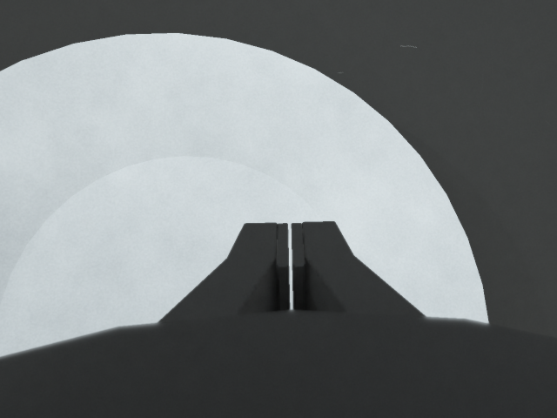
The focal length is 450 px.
What distance is the plate at pixel (157, 191) from the camera at?

0.170 m

In this photo, does point (370, 244) lie less than 0.1 m from the point the shot was taken from?

no

From the camera, how far is point (245, 111)?

0.180 m

the camera and point (253, 190) less than 0.094 m apart?

no

how far between point (439, 158) and the plate at pixel (157, 191)

0.126 m

What's the z-distance of point (192, 206) from the camera?

0.172 m

Q: distance between point (245, 111) and point (497, 138)?

0.125 m

